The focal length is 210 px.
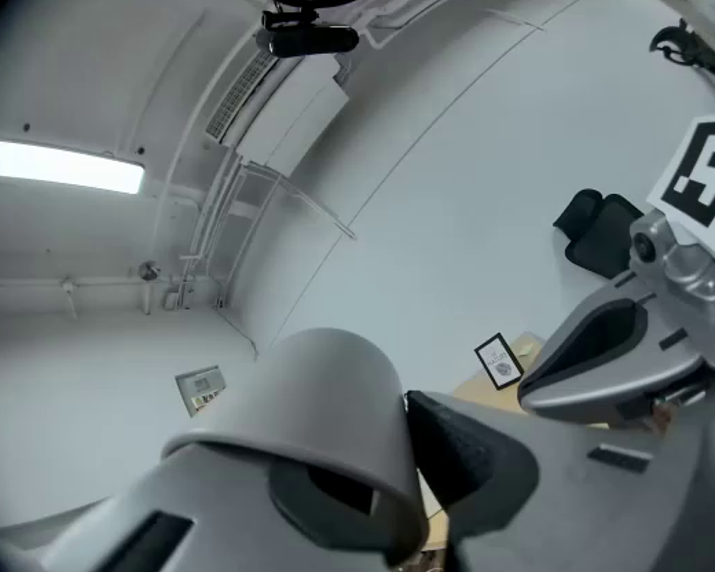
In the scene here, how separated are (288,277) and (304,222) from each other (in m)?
0.54

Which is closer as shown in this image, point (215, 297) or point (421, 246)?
point (421, 246)

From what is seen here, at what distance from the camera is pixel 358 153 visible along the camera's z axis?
158.1 centimetres

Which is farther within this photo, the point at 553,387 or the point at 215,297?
the point at 215,297

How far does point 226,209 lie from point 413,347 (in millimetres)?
2099

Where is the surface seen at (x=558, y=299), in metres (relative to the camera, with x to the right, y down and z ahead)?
(1.155, 0.071, 0.868)

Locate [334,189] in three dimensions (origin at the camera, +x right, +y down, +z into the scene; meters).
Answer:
(-0.207, -0.825, 1.697)

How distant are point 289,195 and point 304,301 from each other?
1067mm

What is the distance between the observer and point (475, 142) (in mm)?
1097

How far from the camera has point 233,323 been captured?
2.43m

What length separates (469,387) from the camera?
1.01 m

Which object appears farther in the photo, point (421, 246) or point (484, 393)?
point (421, 246)

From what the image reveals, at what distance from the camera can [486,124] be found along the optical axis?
1044mm

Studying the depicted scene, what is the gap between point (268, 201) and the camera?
2079 mm

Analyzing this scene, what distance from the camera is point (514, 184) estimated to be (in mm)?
985

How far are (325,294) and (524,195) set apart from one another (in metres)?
1.61

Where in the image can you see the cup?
[321,410]

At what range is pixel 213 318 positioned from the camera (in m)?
2.31
